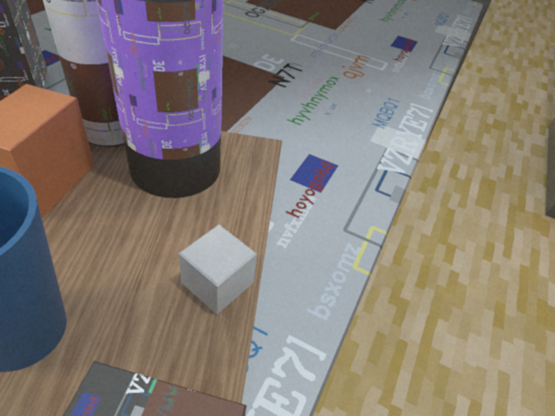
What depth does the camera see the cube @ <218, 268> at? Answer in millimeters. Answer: Around 251 mm.
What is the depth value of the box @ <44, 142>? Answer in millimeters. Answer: Depth: 285 mm.
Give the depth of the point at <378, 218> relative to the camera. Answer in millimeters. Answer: That's 345 mm.
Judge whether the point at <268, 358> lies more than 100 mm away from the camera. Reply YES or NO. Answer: YES.
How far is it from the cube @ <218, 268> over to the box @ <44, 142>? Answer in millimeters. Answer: Looks like 151 mm.
